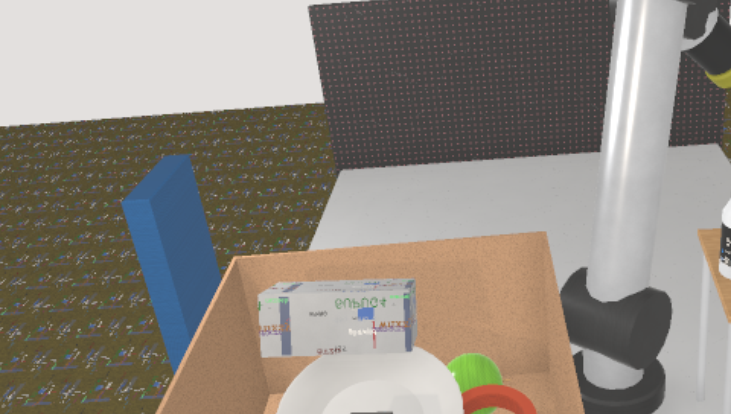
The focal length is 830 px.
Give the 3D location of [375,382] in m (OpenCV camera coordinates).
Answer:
(0.012, 0.203, 0.957)

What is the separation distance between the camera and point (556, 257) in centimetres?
140.4

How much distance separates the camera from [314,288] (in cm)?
94.6

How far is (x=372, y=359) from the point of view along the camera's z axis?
97.0cm

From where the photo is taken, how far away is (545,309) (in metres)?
1.074

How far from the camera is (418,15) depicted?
1.732 meters

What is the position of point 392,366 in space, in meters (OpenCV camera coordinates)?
(0.031, 0.185, 0.963)

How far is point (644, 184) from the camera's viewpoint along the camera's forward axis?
0.922 m

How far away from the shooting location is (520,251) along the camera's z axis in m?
1.042

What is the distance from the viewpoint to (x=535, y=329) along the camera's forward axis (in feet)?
3.573

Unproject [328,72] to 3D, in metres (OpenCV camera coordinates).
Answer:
(-0.076, -0.287, 1.812)

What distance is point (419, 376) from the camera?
3.100 ft
